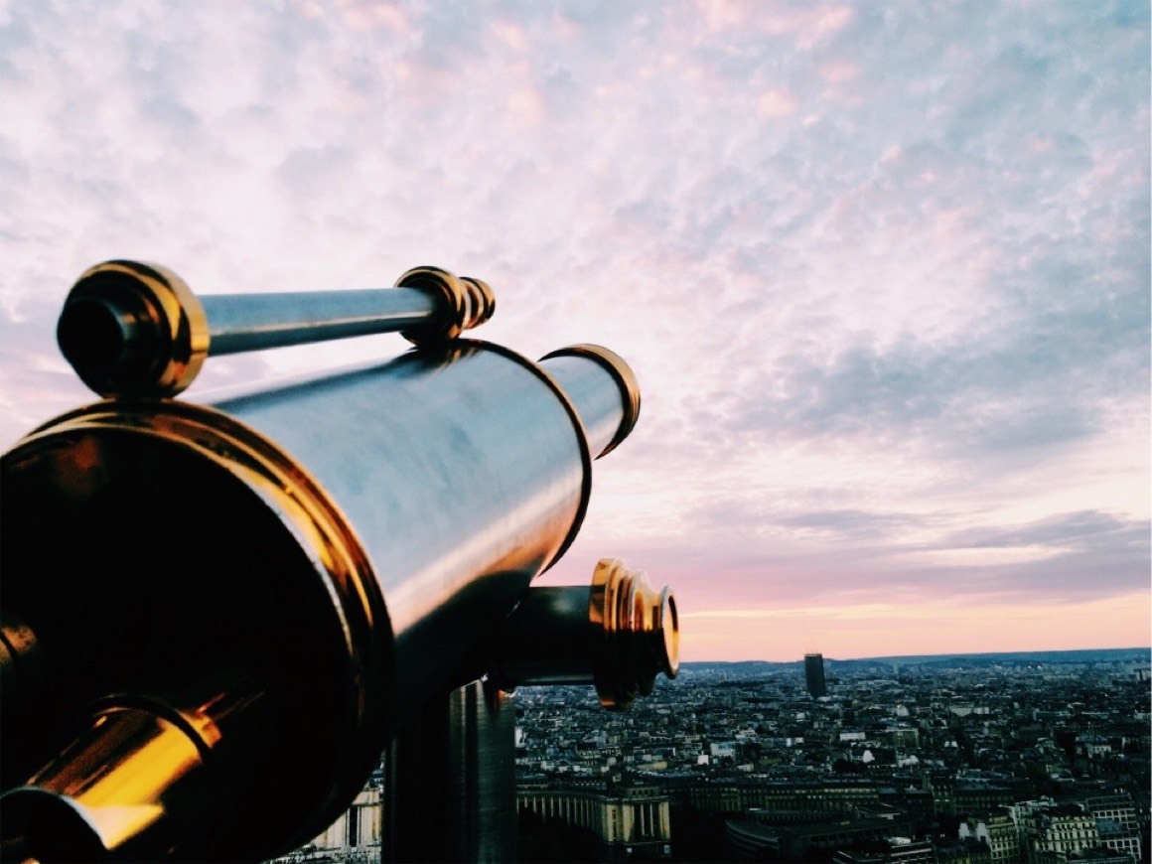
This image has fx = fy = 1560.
i need the depth for the brass fitting @ (593, 636)
Answer in meters.
0.977
Set the gripper width for the brass fitting @ (593, 636): how wide is it, in meters?
0.092
